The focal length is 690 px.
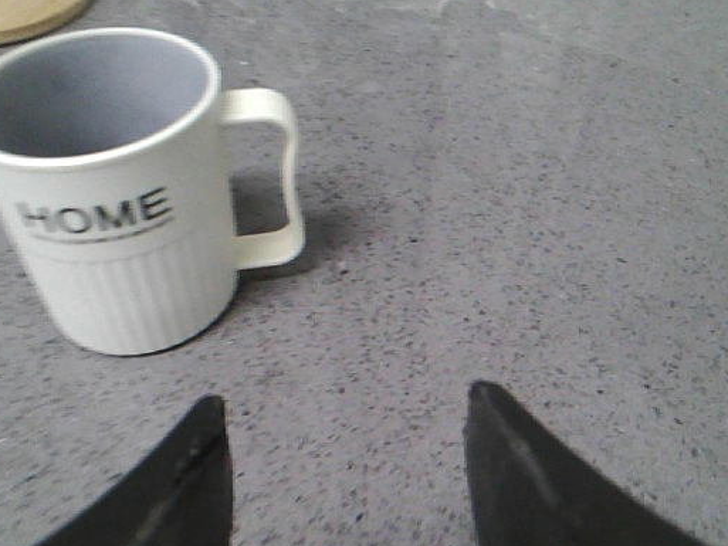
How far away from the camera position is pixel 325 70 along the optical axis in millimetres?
406

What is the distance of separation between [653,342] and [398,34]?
261 millimetres

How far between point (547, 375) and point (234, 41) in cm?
29.3

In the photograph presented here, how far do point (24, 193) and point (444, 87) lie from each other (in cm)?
25.5

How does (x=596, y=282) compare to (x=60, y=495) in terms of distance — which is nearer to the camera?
(x=60, y=495)

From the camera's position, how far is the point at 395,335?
0.876 ft

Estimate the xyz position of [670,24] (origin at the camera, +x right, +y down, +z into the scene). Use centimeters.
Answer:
(19.4, -15.7, 44.3)

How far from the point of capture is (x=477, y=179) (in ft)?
1.094

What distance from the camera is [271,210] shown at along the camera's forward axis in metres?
0.319

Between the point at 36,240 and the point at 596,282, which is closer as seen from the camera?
the point at 36,240

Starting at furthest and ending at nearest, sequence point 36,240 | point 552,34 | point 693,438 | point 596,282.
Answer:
1. point 552,34
2. point 596,282
3. point 693,438
4. point 36,240

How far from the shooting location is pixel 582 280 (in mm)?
287

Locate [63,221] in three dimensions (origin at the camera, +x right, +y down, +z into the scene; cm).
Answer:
(-9.0, -1.5, 20.6)

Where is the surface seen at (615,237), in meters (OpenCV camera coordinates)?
(0.109, -0.015, 0.304)

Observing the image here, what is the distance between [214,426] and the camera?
0.108 m

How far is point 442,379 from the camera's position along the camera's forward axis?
0.829 ft

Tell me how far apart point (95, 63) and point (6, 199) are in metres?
0.070

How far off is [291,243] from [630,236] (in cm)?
14.7

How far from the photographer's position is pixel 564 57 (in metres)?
0.415

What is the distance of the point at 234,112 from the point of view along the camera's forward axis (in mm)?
227

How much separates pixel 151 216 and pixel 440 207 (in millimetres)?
147

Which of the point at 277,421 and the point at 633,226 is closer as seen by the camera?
the point at 277,421

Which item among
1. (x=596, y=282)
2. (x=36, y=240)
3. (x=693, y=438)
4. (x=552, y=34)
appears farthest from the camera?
(x=552, y=34)
